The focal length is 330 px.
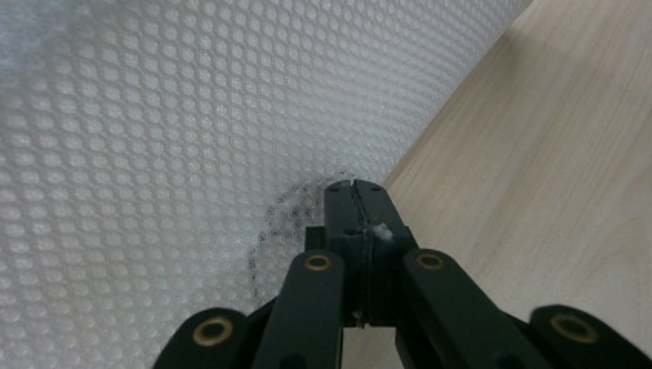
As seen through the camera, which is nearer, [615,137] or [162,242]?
[162,242]

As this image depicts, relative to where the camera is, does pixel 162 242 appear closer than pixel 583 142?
Yes

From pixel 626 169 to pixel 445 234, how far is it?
8.2cm

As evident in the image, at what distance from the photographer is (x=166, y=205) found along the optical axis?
3.23 inches

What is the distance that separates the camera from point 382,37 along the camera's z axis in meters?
0.095

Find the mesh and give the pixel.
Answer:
[192, 114]

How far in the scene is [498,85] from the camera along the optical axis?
0.146 meters

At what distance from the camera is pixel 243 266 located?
0.096m

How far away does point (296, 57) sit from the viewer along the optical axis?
87 mm

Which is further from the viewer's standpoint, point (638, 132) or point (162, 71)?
point (638, 132)

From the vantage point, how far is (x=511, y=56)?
154 mm

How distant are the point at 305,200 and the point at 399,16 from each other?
0.061 m

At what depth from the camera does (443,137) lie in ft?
0.447

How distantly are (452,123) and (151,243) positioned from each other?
0.118 meters

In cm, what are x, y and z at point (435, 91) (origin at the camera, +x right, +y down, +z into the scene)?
(4.0, -3.4, 12.2)

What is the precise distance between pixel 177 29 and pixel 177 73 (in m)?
0.012

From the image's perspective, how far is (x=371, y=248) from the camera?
74 mm

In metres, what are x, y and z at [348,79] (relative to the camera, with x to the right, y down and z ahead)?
(0.006, -0.030, 0.096)
